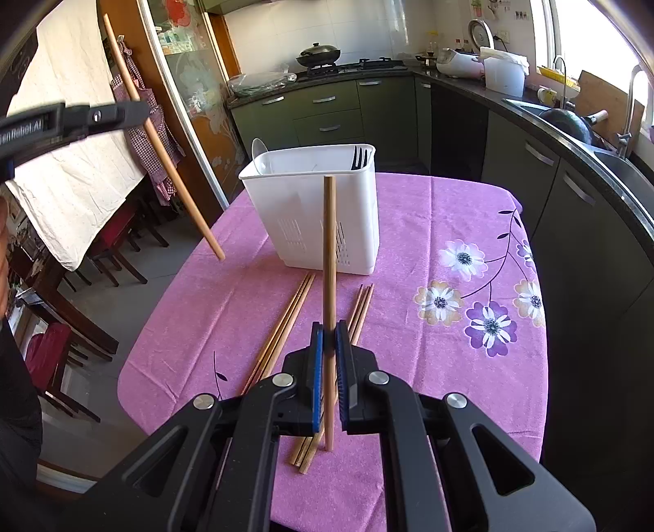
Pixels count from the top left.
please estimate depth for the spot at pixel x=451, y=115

Around 98.2 cm

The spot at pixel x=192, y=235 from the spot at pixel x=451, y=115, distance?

Around 193.9 cm

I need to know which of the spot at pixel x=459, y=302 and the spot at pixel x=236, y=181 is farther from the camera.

The spot at pixel x=236, y=181

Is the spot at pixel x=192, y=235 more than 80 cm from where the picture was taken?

Yes

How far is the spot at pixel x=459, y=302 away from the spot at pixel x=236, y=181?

Around 161.0 cm

